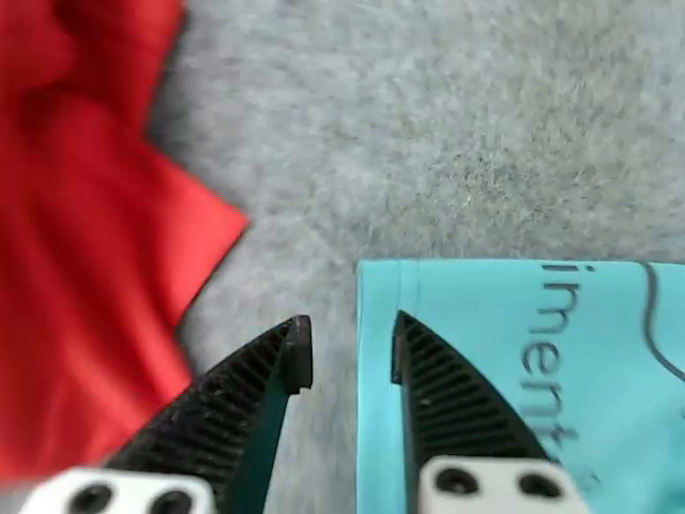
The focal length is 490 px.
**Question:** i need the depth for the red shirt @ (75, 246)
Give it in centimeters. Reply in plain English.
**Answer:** Depth: 14.3 centimetres.

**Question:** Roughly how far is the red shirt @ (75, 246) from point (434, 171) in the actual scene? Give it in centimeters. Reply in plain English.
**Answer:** About 10.9 centimetres, straight-line.

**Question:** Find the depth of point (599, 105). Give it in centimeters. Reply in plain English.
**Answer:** Depth: 14.8 centimetres.

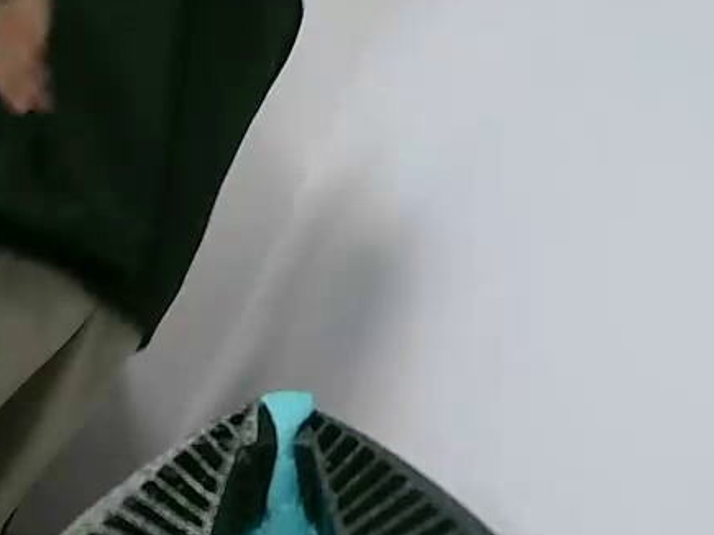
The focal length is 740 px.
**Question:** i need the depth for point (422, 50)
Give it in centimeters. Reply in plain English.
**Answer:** Depth: 110.8 centimetres.

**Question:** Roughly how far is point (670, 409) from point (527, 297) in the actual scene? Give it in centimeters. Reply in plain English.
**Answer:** About 19.6 centimetres, straight-line.

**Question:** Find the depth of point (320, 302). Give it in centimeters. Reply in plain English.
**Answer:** Depth: 103.0 centimetres.

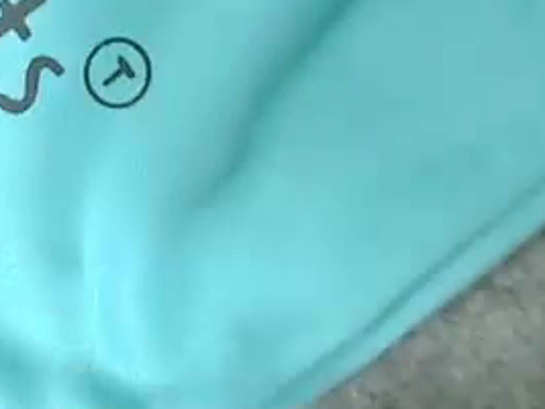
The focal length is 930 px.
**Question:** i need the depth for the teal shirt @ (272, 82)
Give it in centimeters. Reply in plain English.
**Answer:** Depth: 17.7 centimetres.

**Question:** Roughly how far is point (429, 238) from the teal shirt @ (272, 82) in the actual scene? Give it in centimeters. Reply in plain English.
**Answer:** About 4.2 centimetres, straight-line.

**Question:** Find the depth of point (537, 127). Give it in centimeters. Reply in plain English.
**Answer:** Depth: 18.3 centimetres.

